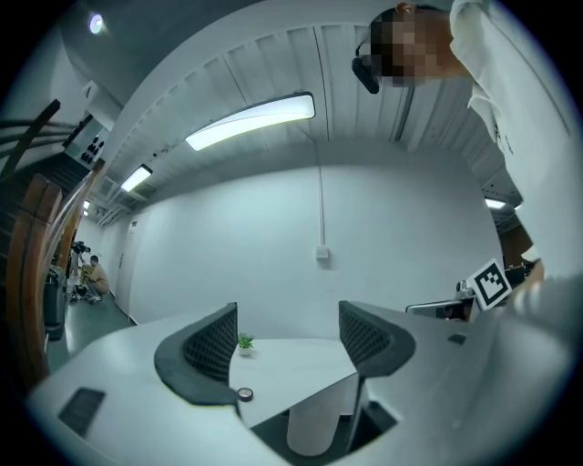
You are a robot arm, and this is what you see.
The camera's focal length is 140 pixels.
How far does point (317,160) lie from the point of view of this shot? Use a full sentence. Seen from the camera, point (317,160) lies at a depth of 1.3 meters.
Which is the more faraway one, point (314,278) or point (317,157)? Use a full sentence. Of point (314,278) and point (317,157), the one sitting further away is point (317,157).
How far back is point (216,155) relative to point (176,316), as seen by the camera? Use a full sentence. The difference in camera distance, point (216,155) minus point (176,316), is 0.5 meters.
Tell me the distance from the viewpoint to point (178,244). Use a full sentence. The distance from the camera to point (178,244) comes out to 1.4 meters.
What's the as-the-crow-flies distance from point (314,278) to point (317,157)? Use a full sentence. distance from point (314,278) to point (317,157) is roughly 1.2 meters
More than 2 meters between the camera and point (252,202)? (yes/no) no
